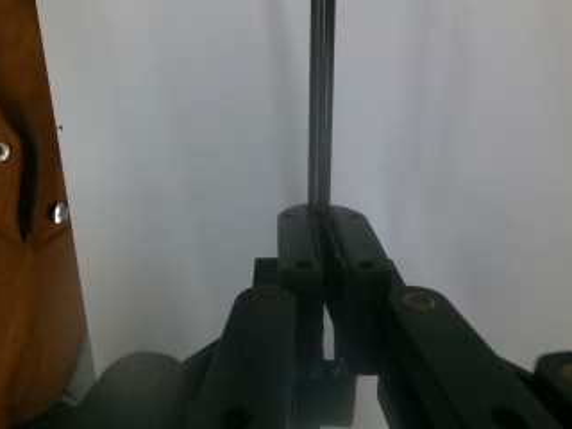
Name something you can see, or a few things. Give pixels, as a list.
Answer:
- stick [319,108]

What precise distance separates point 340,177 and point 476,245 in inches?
2.40

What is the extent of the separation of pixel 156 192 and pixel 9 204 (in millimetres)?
112

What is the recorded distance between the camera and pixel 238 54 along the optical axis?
0.528 ft

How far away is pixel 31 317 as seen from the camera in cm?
23.9

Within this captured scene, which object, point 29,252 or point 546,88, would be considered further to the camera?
point 29,252

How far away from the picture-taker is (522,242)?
6.07 inches

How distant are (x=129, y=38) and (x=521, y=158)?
169 millimetres

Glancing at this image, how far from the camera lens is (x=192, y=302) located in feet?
0.562

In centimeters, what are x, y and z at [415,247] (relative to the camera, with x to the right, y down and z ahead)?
(5.3, 1.3, 15.9)

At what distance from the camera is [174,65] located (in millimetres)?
164

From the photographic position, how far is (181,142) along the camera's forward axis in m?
0.166

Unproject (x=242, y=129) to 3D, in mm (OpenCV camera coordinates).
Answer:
(-18, -36, 163)

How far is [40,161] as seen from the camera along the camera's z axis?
0.241 metres

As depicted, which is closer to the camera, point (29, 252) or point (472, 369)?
point (472, 369)

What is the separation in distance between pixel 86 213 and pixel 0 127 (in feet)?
0.323

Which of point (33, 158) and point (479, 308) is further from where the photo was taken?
point (33, 158)

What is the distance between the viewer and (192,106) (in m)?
0.165
